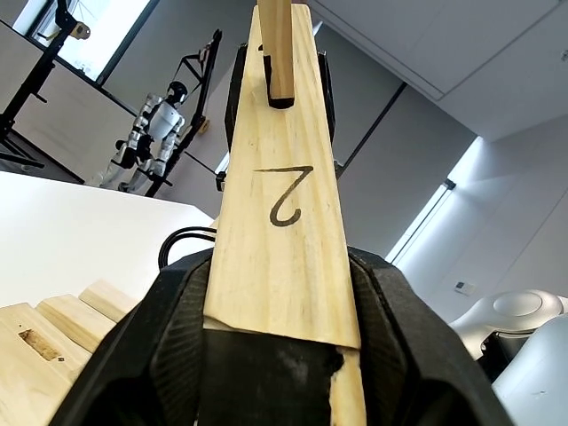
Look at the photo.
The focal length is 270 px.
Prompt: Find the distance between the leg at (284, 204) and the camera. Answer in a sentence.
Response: From the lens, the leg at (284, 204) is about 9.3cm away.

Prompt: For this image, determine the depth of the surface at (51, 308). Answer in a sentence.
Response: The distance between the lens and the surface at (51, 308) is 27.5cm.

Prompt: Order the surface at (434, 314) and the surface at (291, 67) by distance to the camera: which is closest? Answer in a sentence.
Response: The nearer to the camera, of the surface at (434, 314) and the surface at (291, 67), is the surface at (434, 314).

